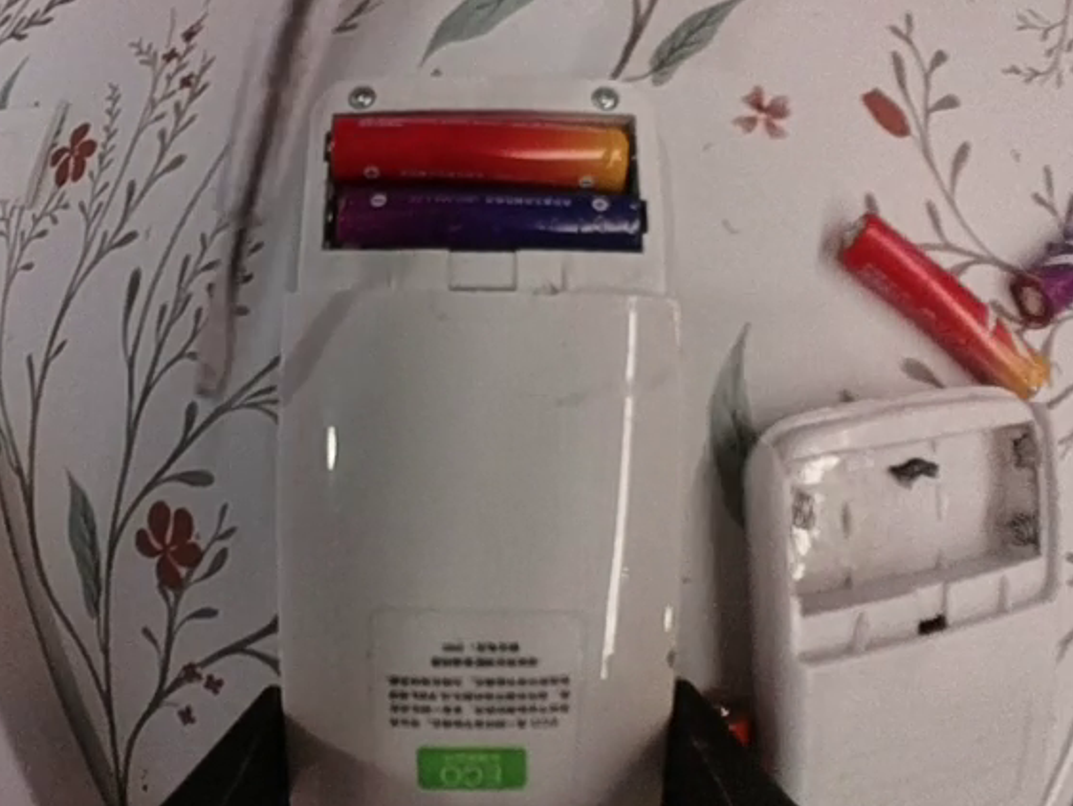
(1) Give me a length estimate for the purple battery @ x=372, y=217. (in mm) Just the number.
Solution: 43
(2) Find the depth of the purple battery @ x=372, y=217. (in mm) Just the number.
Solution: 87
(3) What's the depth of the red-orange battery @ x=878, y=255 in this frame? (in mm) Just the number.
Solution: 89
